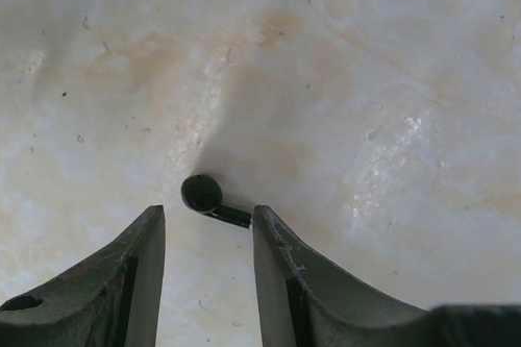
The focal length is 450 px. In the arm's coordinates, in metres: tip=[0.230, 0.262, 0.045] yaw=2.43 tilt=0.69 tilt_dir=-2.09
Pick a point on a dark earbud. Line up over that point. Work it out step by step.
Dark earbud: at (202, 194)
Spot straight below the gripper: (221, 192)
Error right in the image ≈ -0.007 m
Error up in the image ≈ -0.001 m
Image right, in the arm's axes = (cos(yaw), sin(yaw)) = (cos(2.43), sin(2.43)) = (-0.757, 0.653)
Image up, in the arm's axes = (-sin(yaw), cos(yaw)) = (-0.653, -0.757)
Move = error right × image right + error up × image up = -0.007 × (-0.757, 0.653) + (-0.001) × (-0.653, -0.757) = (0.006, -0.004) m
New position = tip + move = (0.230, 0.262) + (0.006, -0.004) = (0.236, 0.258) m
Length of the move = √(0.006² + (-0.004)²) = 0.007 m
Lined up already (within 0.02 m)? 0.007 < 0.02, so yes
